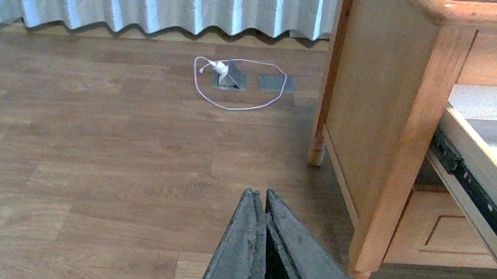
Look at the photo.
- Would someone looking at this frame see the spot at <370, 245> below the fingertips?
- Yes.
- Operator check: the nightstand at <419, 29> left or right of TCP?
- Right.
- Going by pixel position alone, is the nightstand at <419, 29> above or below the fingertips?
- Above.
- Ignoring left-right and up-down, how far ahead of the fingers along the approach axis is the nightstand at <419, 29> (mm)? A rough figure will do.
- 350 mm.
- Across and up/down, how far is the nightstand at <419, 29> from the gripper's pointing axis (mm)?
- Right 211 mm and down 60 mm.
